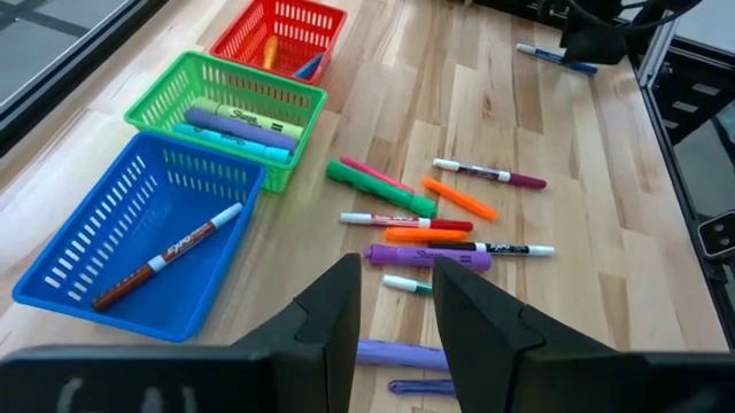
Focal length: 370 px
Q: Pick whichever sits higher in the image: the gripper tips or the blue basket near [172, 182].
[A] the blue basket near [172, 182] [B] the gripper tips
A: A
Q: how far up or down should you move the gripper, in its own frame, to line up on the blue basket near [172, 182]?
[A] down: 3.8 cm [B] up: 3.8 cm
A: A
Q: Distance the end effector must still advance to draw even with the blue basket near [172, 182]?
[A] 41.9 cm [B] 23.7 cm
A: B
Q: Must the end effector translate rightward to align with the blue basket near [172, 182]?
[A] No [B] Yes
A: A
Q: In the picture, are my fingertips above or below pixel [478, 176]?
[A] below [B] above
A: A
